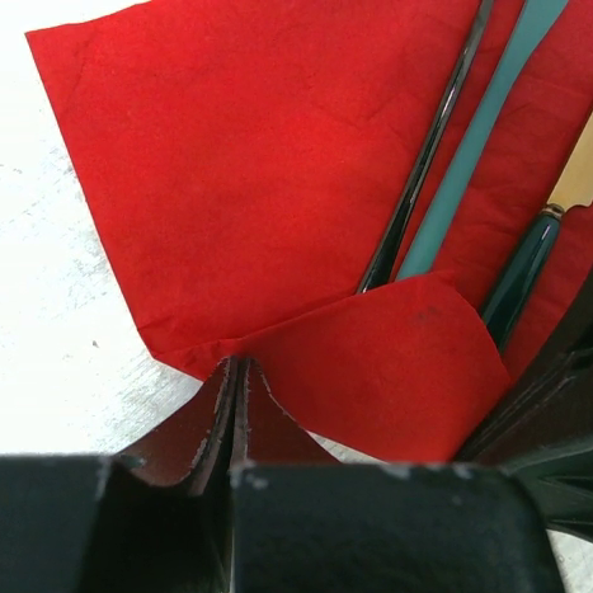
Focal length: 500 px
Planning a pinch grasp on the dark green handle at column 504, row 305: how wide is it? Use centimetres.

1.0

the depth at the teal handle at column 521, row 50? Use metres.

0.159

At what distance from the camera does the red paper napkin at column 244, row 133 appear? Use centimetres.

15.5

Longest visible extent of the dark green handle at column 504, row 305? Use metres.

0.045

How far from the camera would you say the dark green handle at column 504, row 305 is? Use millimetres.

154

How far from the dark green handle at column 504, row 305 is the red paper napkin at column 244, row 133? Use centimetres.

9.7

